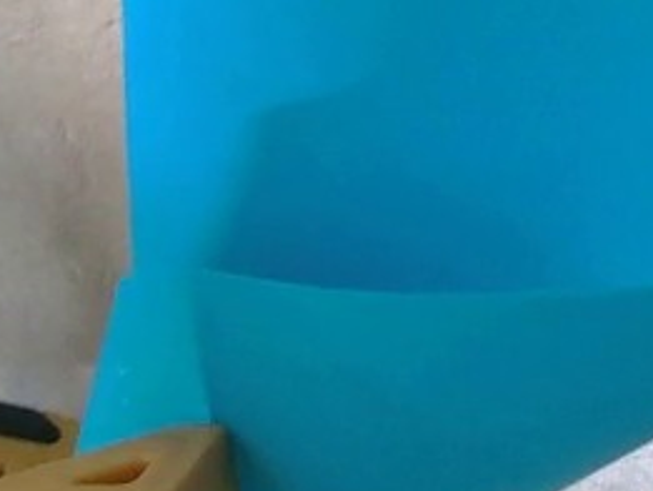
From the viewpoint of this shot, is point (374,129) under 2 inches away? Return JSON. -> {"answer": false}
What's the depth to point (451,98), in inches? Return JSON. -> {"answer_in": 3.5}
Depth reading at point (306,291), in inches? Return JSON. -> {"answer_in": 4.0}
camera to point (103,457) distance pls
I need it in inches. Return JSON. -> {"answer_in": 3.5}
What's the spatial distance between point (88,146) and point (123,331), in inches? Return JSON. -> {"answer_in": 1.3}
